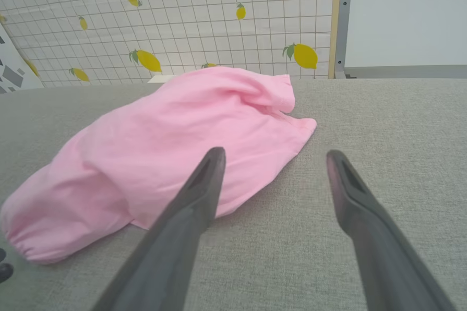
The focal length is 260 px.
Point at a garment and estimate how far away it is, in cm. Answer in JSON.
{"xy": [112, 179], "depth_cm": 18.5}
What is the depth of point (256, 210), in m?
0.216
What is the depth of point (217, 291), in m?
0.171
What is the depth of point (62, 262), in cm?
19.5
